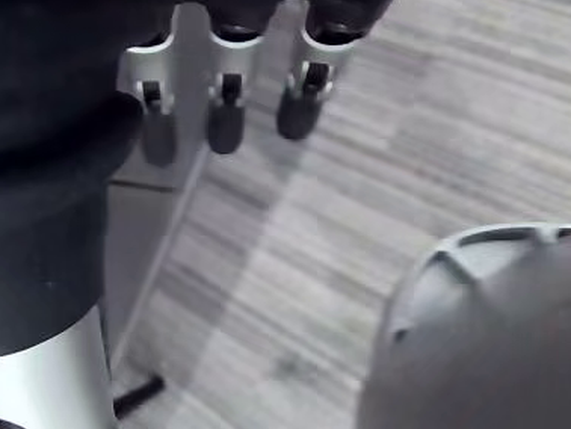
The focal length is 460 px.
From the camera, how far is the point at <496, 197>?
22.9 inches.

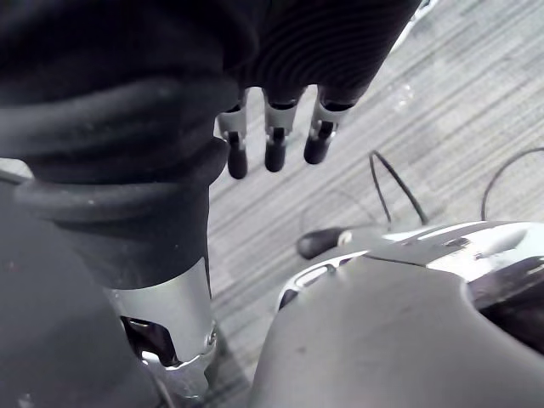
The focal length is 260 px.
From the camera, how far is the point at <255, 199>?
25.5 inches.

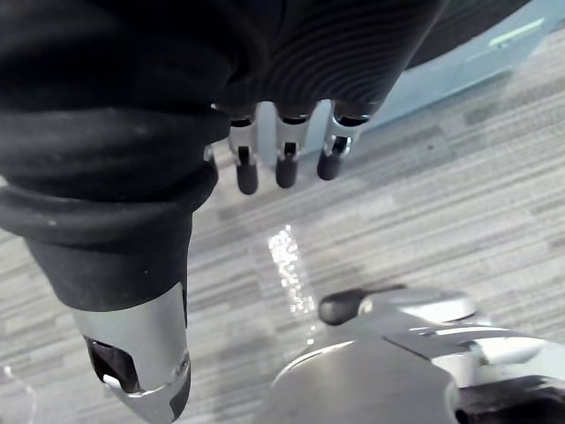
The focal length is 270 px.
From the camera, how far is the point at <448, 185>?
20.6 inches.

